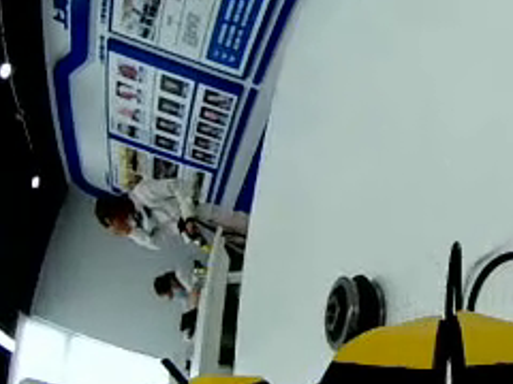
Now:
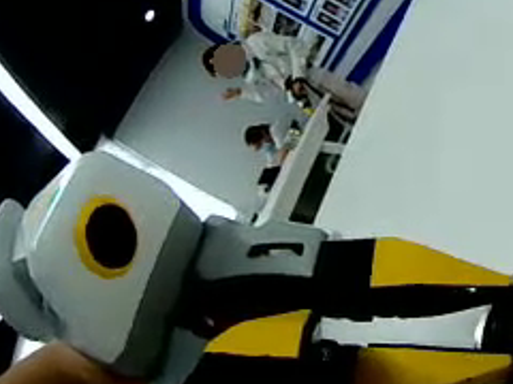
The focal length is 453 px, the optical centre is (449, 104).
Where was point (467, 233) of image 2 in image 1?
[325, 280]
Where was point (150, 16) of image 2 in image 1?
[36, 182]
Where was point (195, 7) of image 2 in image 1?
[75, 166]
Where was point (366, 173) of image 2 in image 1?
[263, 275]
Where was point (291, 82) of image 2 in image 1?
[183, 223]
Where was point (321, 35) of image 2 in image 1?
[199, 171]
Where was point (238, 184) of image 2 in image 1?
[161, 336]
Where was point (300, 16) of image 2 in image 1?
[175, 157]
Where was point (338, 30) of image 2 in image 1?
[214, 163]
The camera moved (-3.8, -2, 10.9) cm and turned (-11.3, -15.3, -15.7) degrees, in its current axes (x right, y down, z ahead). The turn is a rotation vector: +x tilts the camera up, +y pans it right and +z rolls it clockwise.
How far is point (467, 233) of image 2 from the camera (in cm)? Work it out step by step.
Same point in image 1: (325, 280)
Lens distortion: too large to triangulate
Depth by eye ≈ 23.3 cm
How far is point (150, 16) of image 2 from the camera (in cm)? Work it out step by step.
Same point in image 1: (36, 182)
Lens distortion: too large to triangulate
Depth by eye ≈ 340.3 cm
